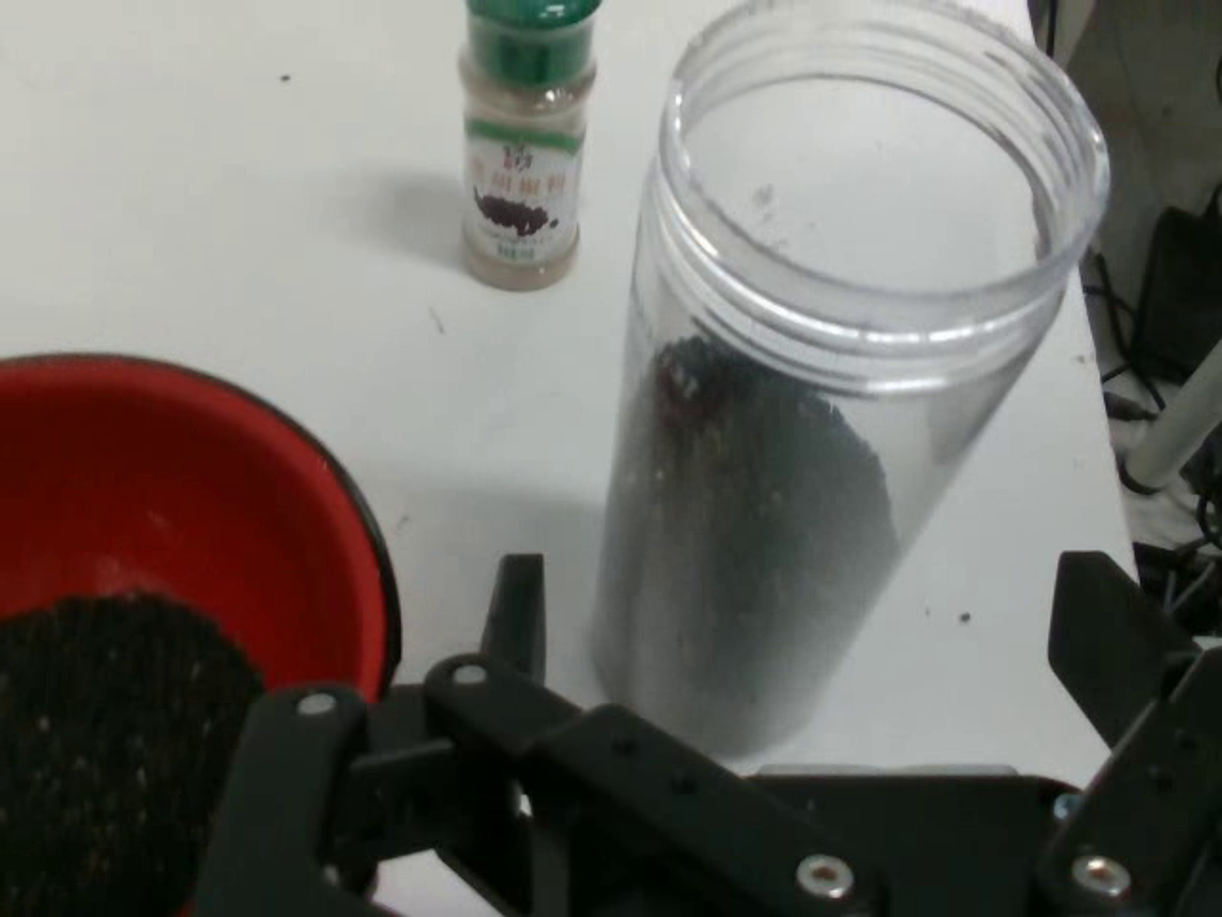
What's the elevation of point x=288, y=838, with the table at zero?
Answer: 0.177 m
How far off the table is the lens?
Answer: 0.287 m
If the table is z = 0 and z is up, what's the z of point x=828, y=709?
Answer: 0.000 m
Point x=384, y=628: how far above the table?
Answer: 0.060 m
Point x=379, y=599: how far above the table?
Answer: 0.060 m
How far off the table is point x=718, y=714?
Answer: 0.029 m
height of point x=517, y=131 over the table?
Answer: 0.065 m
